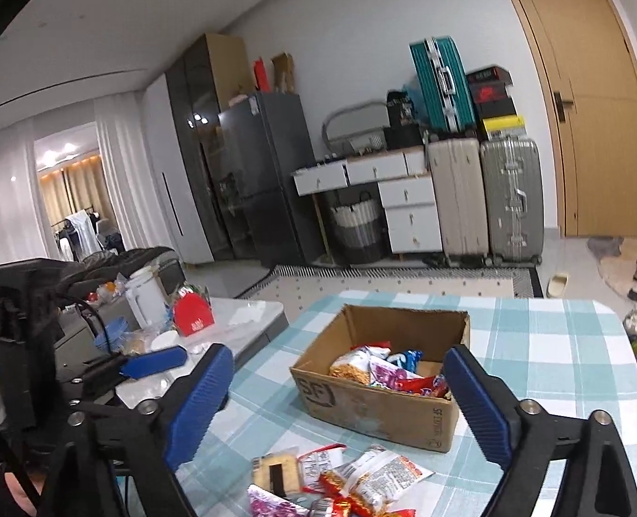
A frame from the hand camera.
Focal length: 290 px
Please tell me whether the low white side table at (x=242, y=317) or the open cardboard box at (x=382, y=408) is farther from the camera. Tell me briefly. the low white side table
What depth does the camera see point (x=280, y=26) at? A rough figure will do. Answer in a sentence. It's 2.2 m away.
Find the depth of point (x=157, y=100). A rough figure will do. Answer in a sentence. The depth is 2.9 m.
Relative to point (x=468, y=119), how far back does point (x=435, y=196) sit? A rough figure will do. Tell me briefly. 0.3 m farther.
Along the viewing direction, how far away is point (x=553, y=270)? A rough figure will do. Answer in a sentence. The depth is 1.3 m.
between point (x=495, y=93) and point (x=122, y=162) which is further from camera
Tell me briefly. Point (x=122, y=162), by depth.
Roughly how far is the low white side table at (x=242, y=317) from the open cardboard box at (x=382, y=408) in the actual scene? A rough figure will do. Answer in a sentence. The distance is about 0.8 m.
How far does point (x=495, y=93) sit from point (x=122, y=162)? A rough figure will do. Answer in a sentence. That's roughly 4.1 m.
